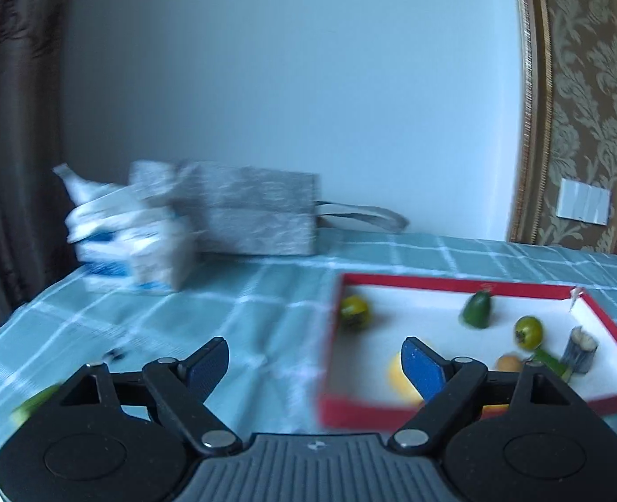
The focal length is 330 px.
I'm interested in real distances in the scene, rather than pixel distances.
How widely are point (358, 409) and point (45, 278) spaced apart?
3.047 feet

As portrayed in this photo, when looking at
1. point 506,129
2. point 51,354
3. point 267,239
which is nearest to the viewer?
point 51,354

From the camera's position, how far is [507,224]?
2.065 feet

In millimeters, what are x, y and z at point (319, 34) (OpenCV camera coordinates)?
(23, -490, 626)

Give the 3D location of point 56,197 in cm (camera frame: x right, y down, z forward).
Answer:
(-78.8, -17.5, 79.5)

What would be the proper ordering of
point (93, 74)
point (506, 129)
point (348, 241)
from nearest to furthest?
point (348, 241) < point (506, 129) < point (93, 74)

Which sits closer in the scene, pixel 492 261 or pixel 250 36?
pixel 492 261

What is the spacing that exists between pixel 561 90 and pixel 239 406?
81.7cm

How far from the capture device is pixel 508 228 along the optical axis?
0.62 meters

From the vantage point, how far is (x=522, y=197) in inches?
23.10

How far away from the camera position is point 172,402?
0.07 meters

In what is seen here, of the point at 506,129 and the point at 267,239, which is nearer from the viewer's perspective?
the point at 267,239

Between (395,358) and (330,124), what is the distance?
585 mm

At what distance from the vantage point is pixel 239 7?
0.62 metres

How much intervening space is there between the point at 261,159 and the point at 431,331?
1.906 feet

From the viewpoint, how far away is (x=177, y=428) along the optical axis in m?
0.06

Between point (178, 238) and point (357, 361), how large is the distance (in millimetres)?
252

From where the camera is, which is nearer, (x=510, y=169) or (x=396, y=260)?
(x=396, y=260)

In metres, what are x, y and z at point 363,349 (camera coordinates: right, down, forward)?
(0.049, 0.088, 0.282)

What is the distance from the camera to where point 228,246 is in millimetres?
463

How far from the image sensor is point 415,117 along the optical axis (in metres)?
0.66

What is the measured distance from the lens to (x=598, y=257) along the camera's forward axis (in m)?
0.50

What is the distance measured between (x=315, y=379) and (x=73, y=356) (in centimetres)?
23.4
